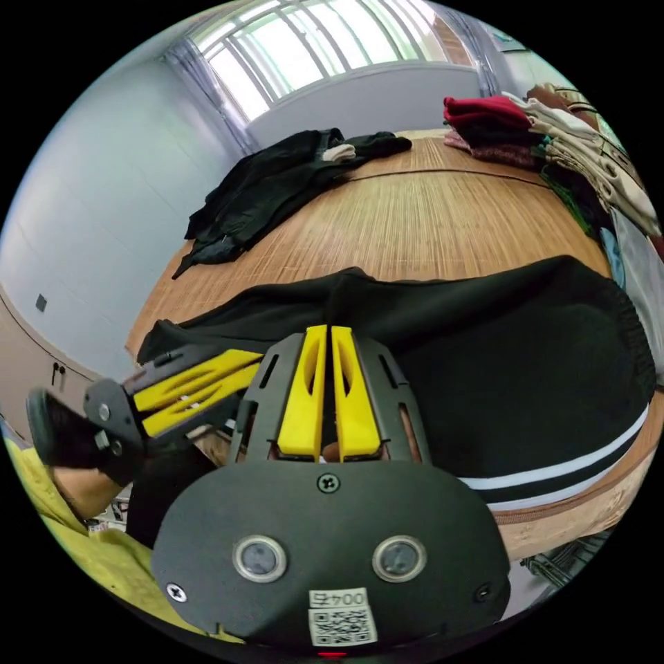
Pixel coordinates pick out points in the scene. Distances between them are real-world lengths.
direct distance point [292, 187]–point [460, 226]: 567 millimetres
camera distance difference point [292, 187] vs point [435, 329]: 360 millimetres
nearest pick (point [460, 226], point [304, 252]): point [460, 226]
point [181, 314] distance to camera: 563 millimetres
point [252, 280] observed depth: 456 millimetres
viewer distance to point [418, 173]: 429 millimetres
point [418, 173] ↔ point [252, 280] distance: 591 millimetres
